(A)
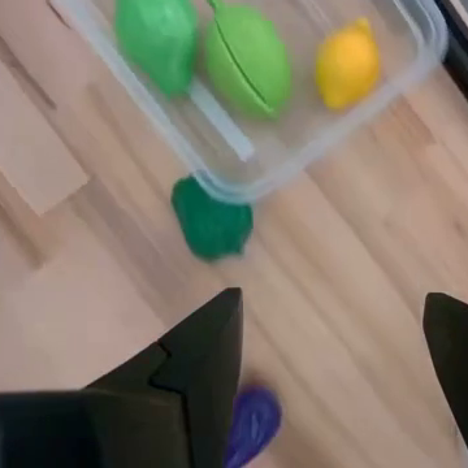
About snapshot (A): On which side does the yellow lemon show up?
right
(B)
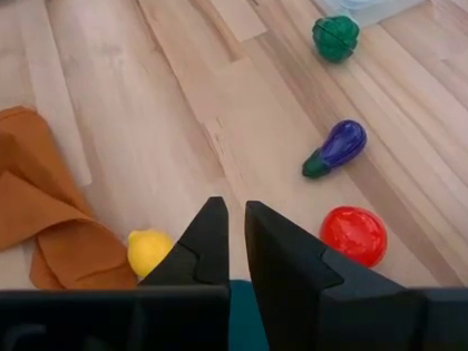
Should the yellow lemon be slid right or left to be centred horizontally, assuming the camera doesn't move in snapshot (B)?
right
